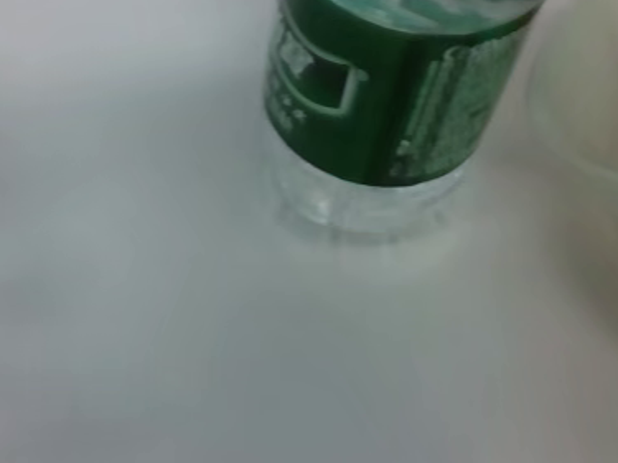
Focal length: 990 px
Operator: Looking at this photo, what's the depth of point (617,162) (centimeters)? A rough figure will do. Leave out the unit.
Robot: 27
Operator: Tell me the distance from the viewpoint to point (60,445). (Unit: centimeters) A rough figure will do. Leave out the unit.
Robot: 23
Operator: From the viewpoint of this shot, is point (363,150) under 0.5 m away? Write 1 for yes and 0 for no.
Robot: 1
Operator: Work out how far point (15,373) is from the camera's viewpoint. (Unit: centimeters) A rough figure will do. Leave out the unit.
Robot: 24
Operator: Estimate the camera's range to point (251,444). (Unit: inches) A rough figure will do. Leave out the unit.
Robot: 9
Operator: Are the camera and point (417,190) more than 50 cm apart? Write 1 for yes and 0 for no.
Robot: 0
